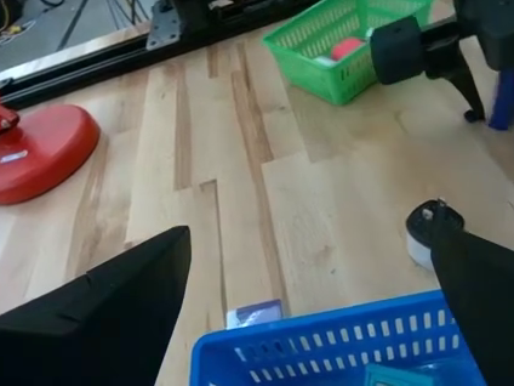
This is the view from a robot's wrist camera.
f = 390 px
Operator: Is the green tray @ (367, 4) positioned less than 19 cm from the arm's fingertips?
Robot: No
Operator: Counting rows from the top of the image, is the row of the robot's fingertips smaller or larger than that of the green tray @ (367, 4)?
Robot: Larger
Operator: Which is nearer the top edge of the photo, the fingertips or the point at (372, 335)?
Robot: The fingertips
